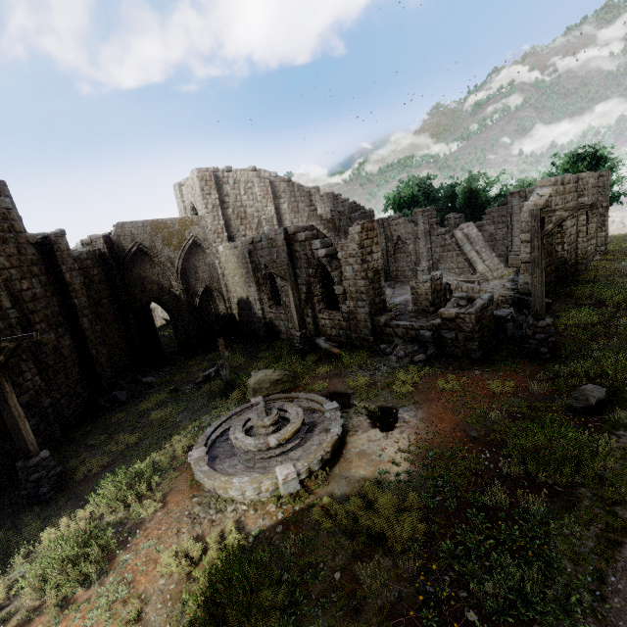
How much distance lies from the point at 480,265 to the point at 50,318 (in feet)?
86.5

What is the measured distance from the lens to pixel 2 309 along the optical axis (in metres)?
11.1

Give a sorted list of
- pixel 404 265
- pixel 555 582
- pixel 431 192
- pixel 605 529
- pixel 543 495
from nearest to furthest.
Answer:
pixel 555 582
pixel 605 529
pixel 543 495
pixel 404 265
pixel 431 192

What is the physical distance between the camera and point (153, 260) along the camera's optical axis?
72.5 ft

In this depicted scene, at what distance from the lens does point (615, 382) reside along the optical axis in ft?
26.5

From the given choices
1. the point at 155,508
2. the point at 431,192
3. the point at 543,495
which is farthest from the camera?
the point at 431,192

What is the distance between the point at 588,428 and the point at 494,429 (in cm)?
189

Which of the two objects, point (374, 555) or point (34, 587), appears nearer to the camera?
point (374, 555)

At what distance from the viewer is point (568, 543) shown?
15.8 ft

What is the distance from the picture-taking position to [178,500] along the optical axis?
7551mm

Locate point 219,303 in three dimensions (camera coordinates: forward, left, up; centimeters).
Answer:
(2588, 772, 85)

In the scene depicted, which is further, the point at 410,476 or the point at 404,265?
the point at 404,265

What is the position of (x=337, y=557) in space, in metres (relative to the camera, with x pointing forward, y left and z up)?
(5.35, -0.41, -4.17)

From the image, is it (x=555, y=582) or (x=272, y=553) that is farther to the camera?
(x=272, y=553)

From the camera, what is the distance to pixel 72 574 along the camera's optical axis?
6.17 m

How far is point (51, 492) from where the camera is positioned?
29.4 feet

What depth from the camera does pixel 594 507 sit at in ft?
17.2

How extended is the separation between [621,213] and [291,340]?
211 ft

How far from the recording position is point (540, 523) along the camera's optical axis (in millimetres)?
5230

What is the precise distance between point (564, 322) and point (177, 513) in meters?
14.8

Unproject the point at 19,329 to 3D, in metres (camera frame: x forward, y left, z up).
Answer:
(11.64, 10.93, -0.60)

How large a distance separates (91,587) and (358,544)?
4.99m

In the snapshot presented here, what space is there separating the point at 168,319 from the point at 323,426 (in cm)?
4136
